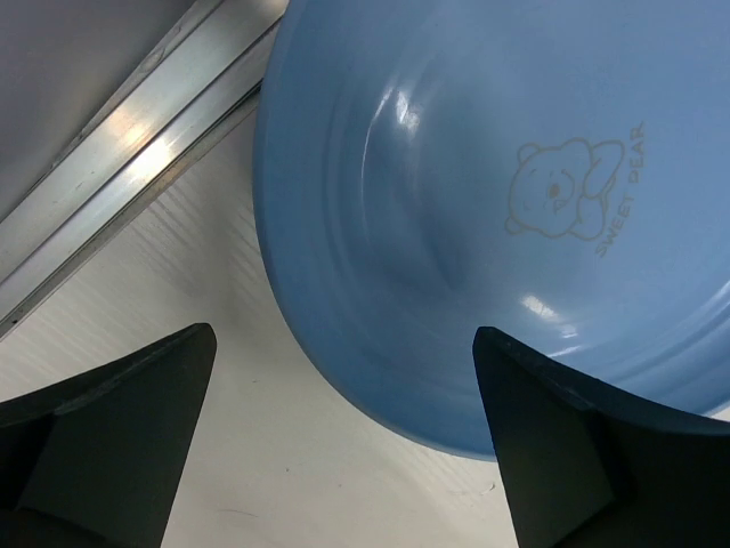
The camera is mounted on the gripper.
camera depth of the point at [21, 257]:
6.4 inches
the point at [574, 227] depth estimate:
6.3 inches
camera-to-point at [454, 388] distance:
7.0 inches
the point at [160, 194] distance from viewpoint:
5.6 inches
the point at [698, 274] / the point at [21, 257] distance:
10.1 inches
